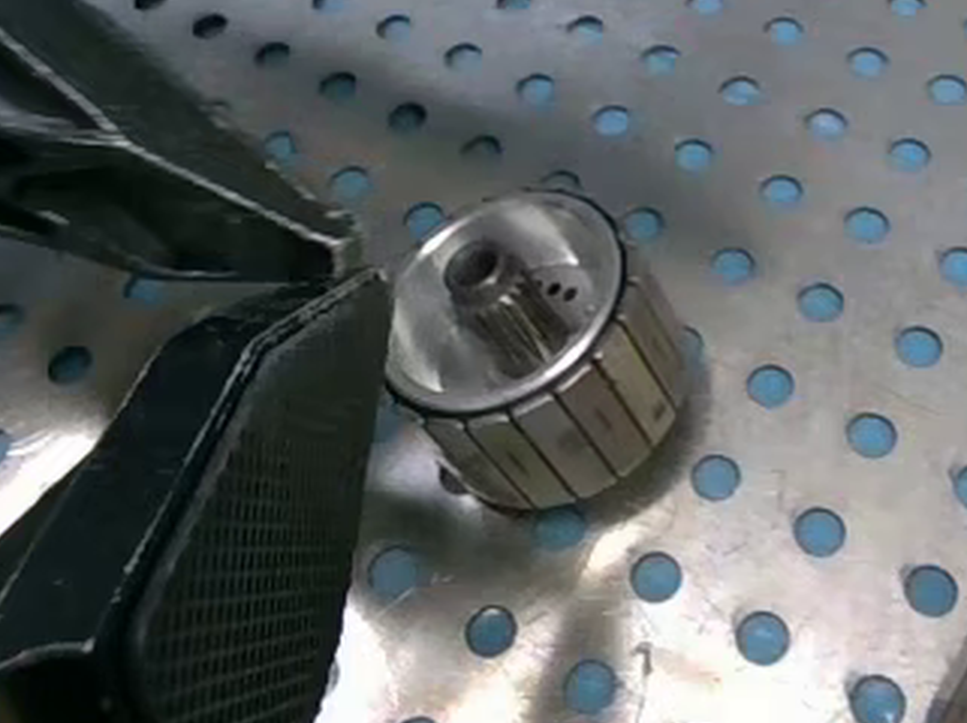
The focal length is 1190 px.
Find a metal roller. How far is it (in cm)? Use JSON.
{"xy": [537, 366], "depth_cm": 13.3}
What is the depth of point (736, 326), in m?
0.17
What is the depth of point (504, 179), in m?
0.18
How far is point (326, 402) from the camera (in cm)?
8.8
